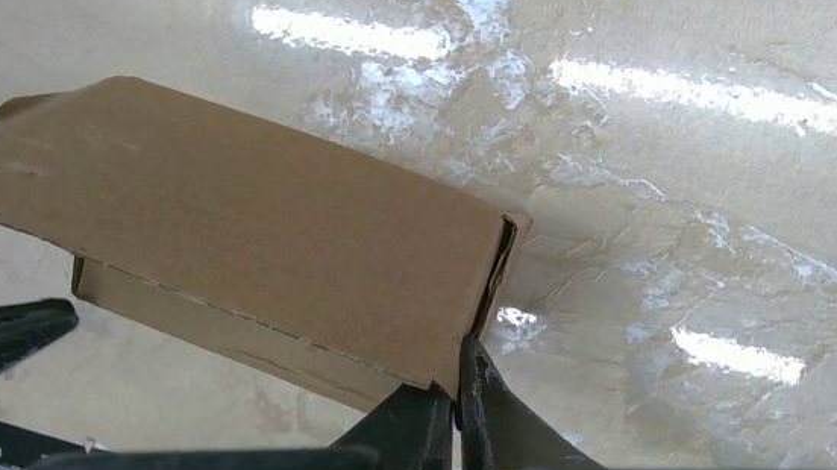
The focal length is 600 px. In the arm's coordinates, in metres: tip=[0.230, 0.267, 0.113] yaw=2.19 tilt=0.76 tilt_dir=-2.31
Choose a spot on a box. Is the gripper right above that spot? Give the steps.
Box: pixel (273, 247)
Where the gripper would land: (509, 289)
Gap right in the image ≈ -0.029 m
Gap up in the image ≈ 0.029 m
Image right, in the arm's axes = (cos(yaw), sin(yaw)) = (cos(2.19), sin(2.19)) = (-0.580, 0.814)
Image up, in the arm's axes = (-sin(yaw), cos(yaw)) = (-0.814, -0.580)
Move = gap right × image right + gap up × image up = -0.029 × (-0.580, 0.814) + 0.029 × (-0.814, -0.580) = (-0.007, -0.040) m
New position = tip + move = (0.230, 0.267) + (-0.007, -0.040) = (0.223, 0.227) m
Distance to move = √((-0.007)² + (-0.040)²) = 0.041 m
Lined up (within 0.02 m)? 0.041 ≥ 0.02, so no
